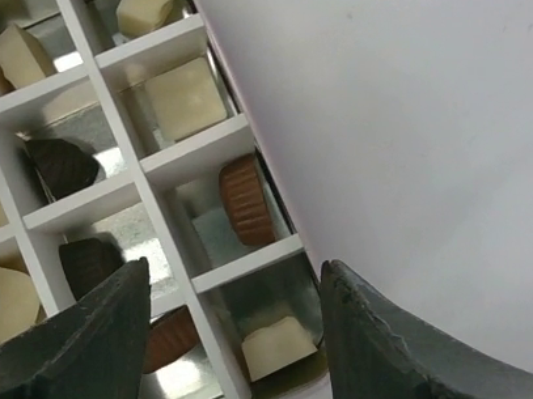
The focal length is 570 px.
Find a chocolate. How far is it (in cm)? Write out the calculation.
Pixel: (67, 166)
Edges: (39, 173), (82, 150)
Span in the image = √((82 - 39)² + (173 - 150)²) = 49 px
Actual span ≈ 2.0 cm
Depth = focal length · actual span / span in the image = 570 · 2.0 / 49 = 23.3 cm
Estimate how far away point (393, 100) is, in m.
0.250
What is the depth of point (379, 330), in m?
0.094
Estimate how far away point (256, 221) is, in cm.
22.0
